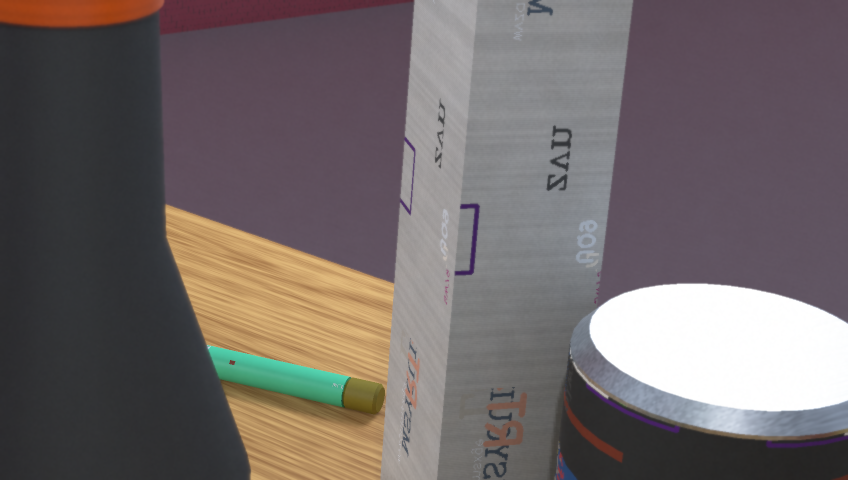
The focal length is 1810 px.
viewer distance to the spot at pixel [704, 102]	3.17 m
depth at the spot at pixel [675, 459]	0.39 m
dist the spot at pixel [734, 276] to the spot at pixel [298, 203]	0.62 m
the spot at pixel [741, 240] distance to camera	2.57 m
